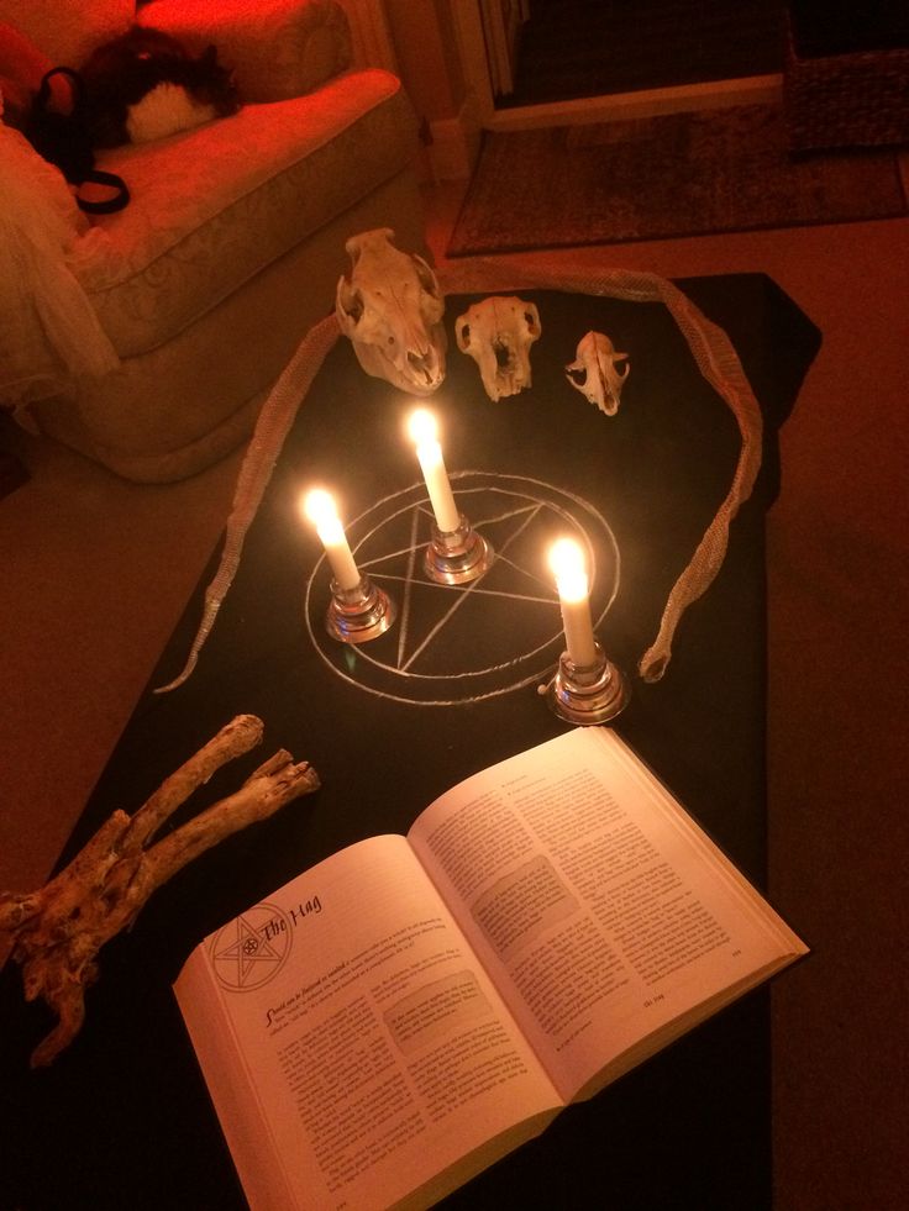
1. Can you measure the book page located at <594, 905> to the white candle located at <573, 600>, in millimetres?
225 mm
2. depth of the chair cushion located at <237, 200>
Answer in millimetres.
1693 mm
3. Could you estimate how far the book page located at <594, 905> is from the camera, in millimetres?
906 mm
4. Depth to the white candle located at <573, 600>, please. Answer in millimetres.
971 mm
